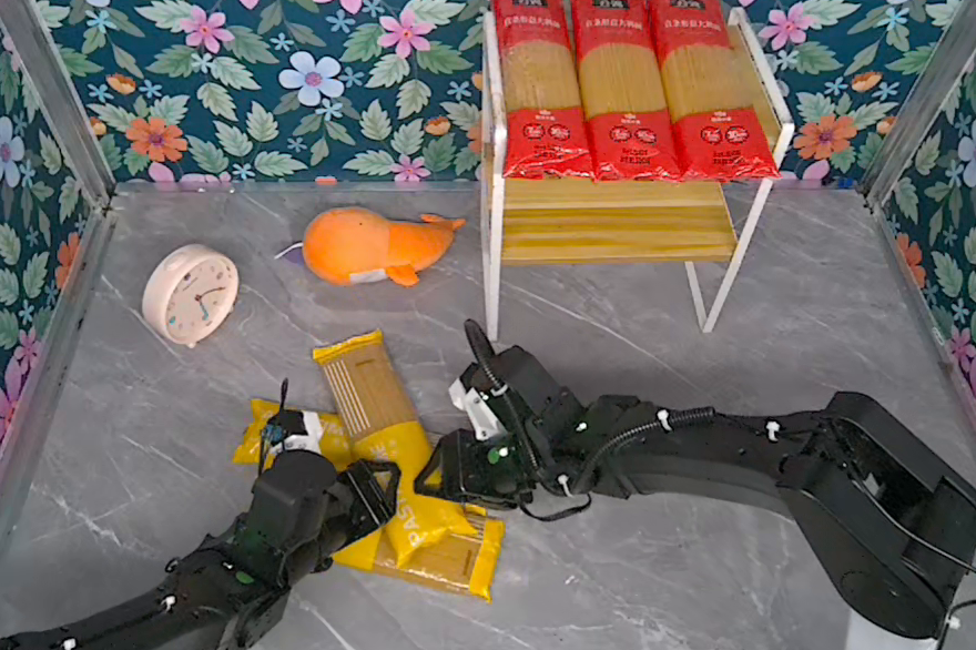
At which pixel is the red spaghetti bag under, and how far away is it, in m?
(620, 60), 0.854 m
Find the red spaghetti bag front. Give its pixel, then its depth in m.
(547, 136), 0.775 m
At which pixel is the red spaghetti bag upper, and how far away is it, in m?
(723, 130), 0.778 m
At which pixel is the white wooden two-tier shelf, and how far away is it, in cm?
(704, 227), 97.2 cm
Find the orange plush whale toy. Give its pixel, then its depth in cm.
(352, 244), 106.8 cm
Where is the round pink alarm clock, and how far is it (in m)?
(192, 291), 1.013 m
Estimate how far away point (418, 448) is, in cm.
91.1
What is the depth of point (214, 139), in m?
1.204
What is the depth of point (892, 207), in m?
1.246
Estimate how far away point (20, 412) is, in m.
1.057
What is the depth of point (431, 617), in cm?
85.2
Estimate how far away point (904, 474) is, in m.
0.509
